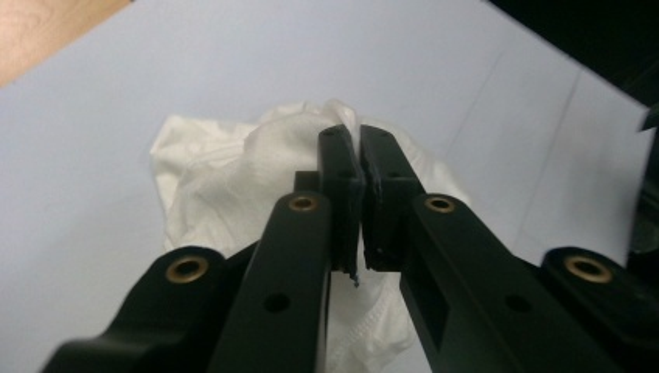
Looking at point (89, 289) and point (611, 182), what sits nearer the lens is point (89, 289).
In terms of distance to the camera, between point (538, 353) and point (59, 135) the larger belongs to point (59, 135).
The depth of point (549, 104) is 371 mm.
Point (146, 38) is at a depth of 281 mm.
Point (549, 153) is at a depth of 346 mm.
